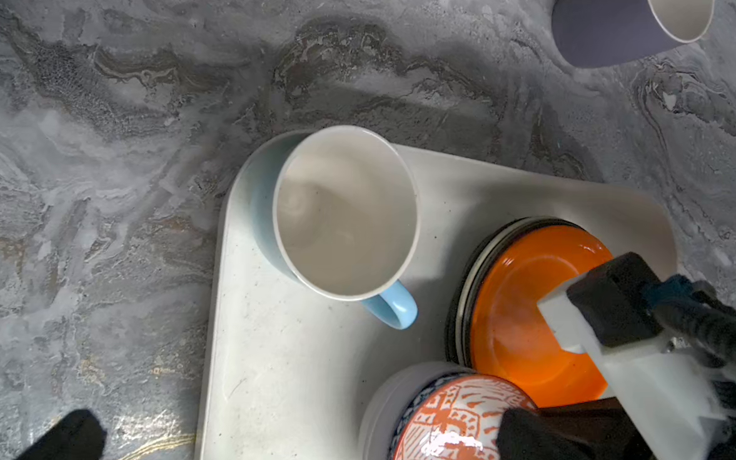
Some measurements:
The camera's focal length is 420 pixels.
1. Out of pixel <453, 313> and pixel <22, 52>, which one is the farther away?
Pixel <453, 313>
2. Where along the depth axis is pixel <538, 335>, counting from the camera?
374 mm
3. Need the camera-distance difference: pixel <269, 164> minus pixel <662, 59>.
-292 mm
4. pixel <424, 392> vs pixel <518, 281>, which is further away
Pixel <518, 281>
